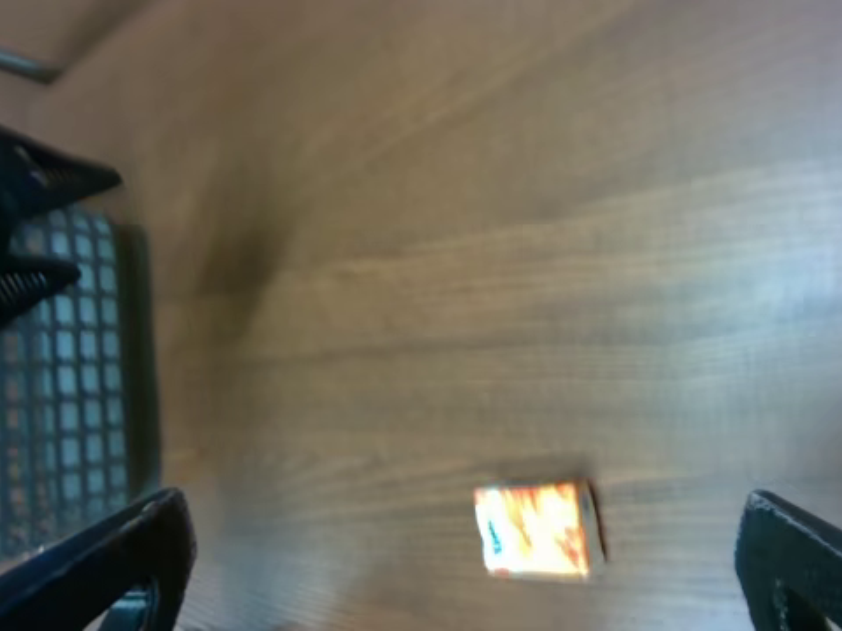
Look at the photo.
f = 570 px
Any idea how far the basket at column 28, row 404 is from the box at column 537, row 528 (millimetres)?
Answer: Estimated: 508mm.
